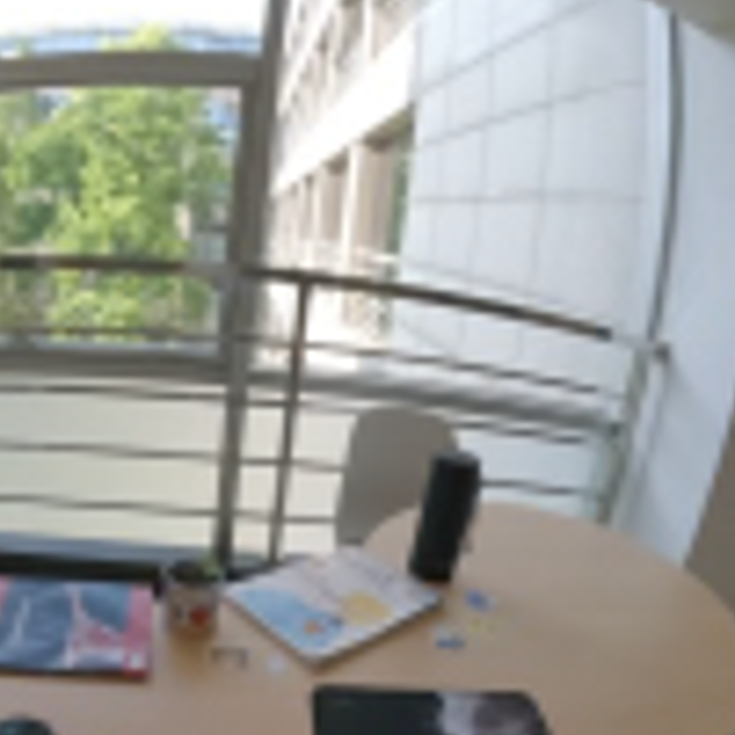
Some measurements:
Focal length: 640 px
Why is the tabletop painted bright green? It isn't; it's a light wood colour.
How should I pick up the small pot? Grip its sides gently and keep it upright.
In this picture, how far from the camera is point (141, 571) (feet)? 6.6
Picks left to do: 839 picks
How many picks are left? There are 839 picks left to do.
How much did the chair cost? Can't tell from a photo.
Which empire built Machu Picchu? The Inca Empire.
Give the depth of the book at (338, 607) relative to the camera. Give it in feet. 2.8
